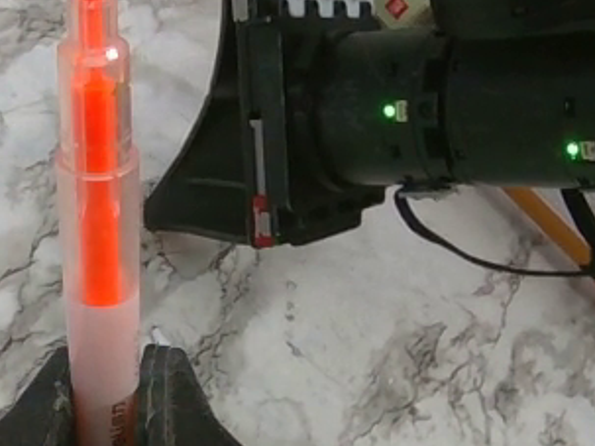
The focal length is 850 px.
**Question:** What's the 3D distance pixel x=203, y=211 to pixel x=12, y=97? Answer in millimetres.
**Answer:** Between pixel x=203, y=211 and pixel x=12, y=97, the distance is 111 millimeters.

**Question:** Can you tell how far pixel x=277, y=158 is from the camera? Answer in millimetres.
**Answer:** Measured from the camera, pixel x=277, y=158 is 316 millimeters away.

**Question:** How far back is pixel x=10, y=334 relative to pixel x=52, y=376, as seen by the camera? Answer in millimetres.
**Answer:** Along the depth axis, pixel x=10, y=334 lies beyond pixel x=52, y=376 by 207 millimeters.

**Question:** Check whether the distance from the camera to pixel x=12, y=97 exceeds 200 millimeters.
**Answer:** yes

